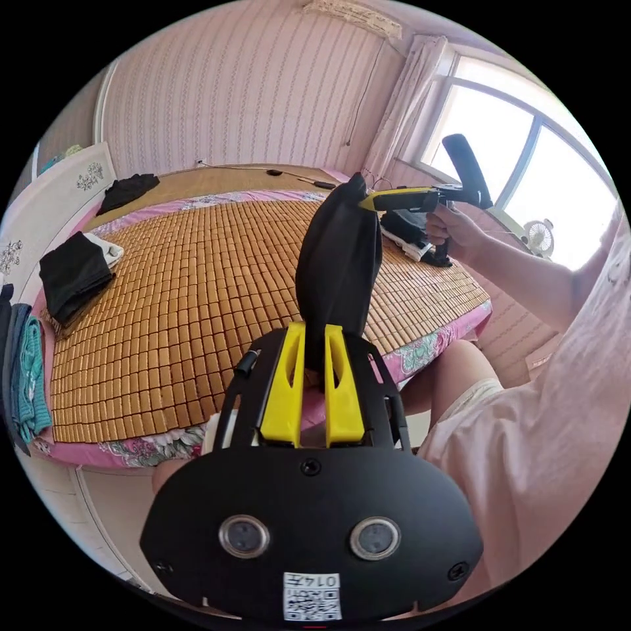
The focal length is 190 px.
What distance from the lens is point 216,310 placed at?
36.0 centimetres

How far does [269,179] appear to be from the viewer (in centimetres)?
98.4

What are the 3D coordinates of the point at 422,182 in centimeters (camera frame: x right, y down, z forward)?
(101.6, -135.4, 131.0)

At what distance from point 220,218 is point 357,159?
1972mm

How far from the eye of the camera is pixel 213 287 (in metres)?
0.394

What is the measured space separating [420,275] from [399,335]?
1.168 ft

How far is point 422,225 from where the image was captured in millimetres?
643

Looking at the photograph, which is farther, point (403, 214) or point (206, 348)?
point (403, 214)

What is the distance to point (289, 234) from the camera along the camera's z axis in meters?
0.601

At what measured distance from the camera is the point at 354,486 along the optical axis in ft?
0.132

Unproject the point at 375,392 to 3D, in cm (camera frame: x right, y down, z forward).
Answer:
(2.6, 3.1, 7.6)

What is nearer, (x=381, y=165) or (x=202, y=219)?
(x=202, y=219)

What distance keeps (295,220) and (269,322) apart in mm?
502

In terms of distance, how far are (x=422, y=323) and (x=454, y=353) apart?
13.4cm

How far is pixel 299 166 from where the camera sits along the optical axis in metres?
1.422

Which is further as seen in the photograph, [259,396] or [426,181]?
[426,181]

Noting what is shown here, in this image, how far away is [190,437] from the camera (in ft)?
0.731

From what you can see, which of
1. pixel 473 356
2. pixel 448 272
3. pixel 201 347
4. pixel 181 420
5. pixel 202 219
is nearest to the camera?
pixel 181 420

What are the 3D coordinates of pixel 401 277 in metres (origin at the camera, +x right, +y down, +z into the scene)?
(0.294, -0.159, 0.599)

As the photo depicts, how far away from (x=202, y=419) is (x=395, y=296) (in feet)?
1.837

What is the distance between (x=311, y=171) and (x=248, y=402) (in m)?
1.890

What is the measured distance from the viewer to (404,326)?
0.462m

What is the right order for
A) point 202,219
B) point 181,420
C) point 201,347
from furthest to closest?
point 202,219, point 201,347, point 181,420
